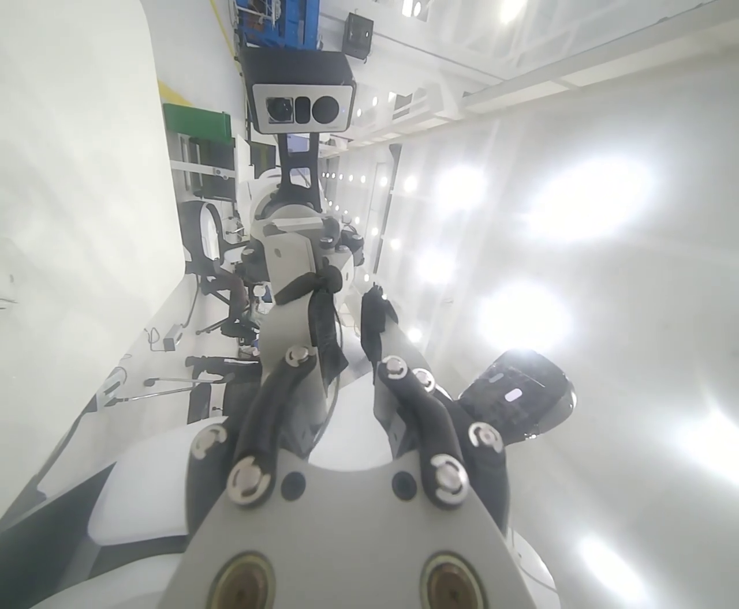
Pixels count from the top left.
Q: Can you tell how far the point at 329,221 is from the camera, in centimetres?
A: It's roughly 19.8 cm from the lens.
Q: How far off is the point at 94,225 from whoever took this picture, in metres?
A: The depth is 0.389 m.
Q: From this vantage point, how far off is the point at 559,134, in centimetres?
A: It's roughly 421.7 cm from the lens.
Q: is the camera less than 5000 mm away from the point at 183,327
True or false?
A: true
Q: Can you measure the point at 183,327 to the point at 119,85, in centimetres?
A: roughly 265.1 cm
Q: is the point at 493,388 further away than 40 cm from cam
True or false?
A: true
